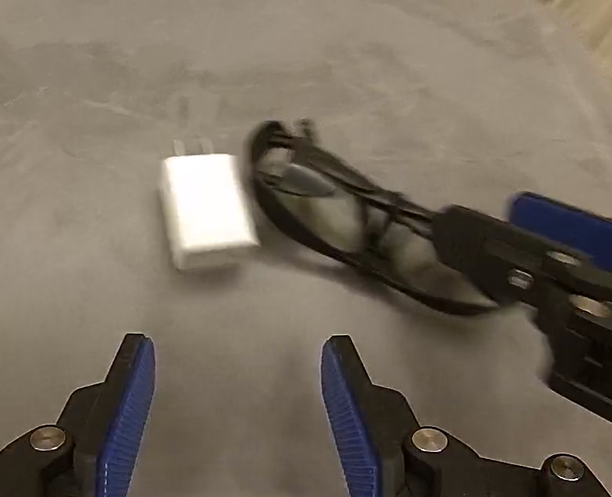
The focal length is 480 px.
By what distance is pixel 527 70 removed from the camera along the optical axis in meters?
0.377

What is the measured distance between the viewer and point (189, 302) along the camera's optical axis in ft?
0.612

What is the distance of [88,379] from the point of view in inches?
6.26

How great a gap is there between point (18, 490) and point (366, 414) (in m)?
0.064

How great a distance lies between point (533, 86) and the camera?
36.7 cm

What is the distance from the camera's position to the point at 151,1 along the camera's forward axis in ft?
0.861

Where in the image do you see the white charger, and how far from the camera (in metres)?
(207, 214), 0.183 metres

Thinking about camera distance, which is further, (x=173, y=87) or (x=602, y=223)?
(x=173, y=87)

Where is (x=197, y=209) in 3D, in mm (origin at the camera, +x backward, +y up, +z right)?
(-183, 15, -42)

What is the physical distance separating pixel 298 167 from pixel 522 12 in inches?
16.37

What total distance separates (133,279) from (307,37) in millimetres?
197

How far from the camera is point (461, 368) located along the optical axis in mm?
215

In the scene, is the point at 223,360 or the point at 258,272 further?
the point at 258,272

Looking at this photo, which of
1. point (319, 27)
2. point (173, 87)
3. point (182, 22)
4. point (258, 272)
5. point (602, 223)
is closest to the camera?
point (602, 223)

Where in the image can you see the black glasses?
[333,214]

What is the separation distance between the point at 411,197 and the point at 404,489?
0.642ft

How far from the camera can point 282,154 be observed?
8.05 inches

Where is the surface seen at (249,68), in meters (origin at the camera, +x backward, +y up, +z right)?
(-0.260, 0.103, -0.030)

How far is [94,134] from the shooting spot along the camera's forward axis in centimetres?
20.6
